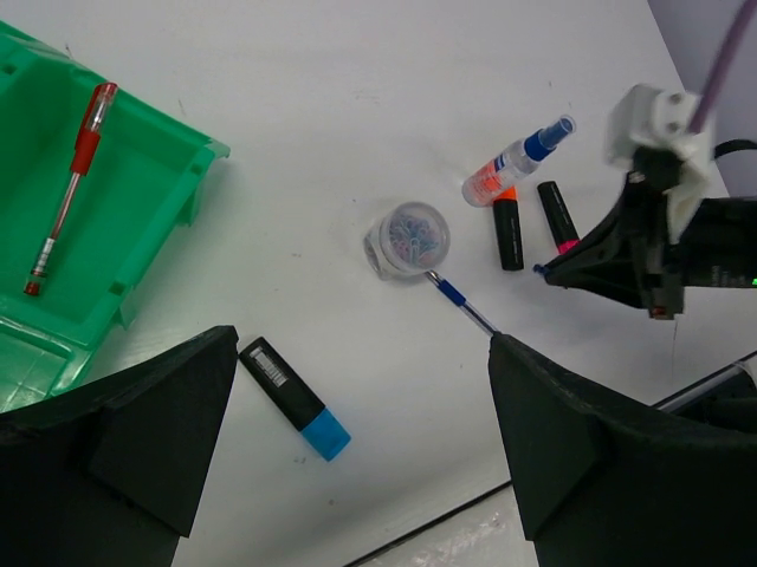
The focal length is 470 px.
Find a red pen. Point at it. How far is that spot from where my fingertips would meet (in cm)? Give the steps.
Where the fingertips would meet: pixel (359, 339), depth ≈ 14.9 cm
Red pen: pixel (103, 95), depth ≈ 30.2 cm
Forward = object depth - fingertip depth = 30.2 - 14.9 = 15.3 cm
Right of the fingertips ≈ -17.4 cm
Down from the fingertips ≈ -14.3 cm
Straight-line distance = sqrt(forward^2 + right^2 + down^2) = sqrt(15.3^2 + (-17.4)^2 + (-14.3)^2) = 27.2 cm
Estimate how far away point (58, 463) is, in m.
0.068
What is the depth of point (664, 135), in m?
0.228
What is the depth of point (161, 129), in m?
0.321
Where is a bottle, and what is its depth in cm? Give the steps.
Pixel: (522, 156)
Opposite edges: (508, 146), (529, 173)
Apparent size = sqrt((529 - 508)^2 + (173 - 146)^2) = 34 px
Actual size ≈ 3.0 cm
Depth = focal length * actual size / apparent size = 470 * 3.0 / 34 = 41.5 cm
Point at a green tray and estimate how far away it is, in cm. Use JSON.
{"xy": [140, 188], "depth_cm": 34.5}
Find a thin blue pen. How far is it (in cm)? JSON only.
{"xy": [451, 292], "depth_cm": 42.8}
